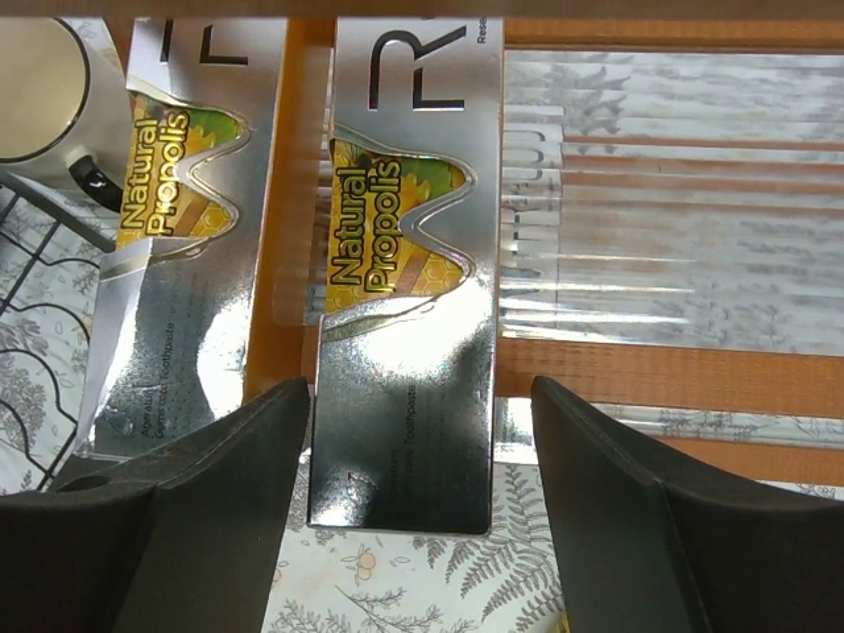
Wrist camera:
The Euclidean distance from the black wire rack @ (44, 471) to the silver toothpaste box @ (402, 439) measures 33.0 cm.
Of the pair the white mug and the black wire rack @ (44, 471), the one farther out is the black wire rack.
